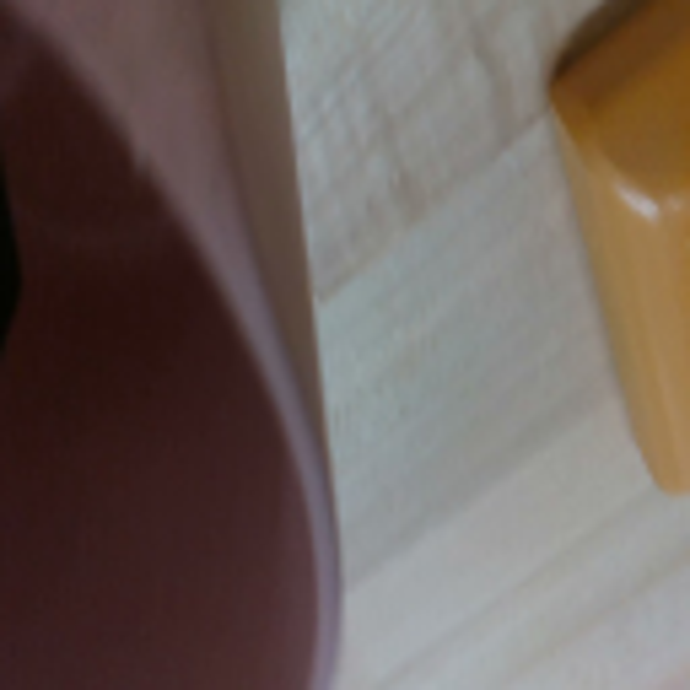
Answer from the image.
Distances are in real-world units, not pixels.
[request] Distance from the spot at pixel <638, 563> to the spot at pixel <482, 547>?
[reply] 54 mm
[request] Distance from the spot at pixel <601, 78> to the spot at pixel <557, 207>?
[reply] 26 mm
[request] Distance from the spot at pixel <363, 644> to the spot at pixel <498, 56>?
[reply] 138 mm
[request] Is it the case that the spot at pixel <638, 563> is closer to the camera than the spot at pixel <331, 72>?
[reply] no
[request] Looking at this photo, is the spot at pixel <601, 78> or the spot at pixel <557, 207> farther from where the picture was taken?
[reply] the spot at pixel <557, 207>
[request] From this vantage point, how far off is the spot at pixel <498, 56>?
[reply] 135 mm
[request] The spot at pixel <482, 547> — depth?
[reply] 199 mm
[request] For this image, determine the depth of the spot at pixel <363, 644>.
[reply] 209 mm
